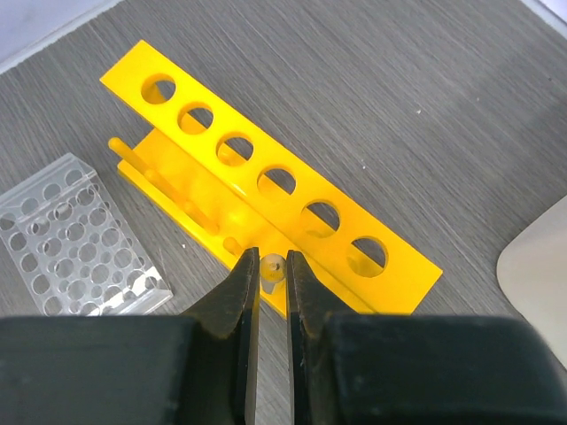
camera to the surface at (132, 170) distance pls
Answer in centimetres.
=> approx. 28.2 cm
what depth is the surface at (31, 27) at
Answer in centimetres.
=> approx. 33.7 cm
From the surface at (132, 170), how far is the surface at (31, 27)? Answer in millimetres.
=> approx. 201 mm
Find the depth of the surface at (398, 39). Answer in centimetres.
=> approx. 32.0 cm
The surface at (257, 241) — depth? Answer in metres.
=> approx. 0.265 m
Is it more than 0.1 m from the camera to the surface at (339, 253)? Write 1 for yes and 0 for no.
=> 1
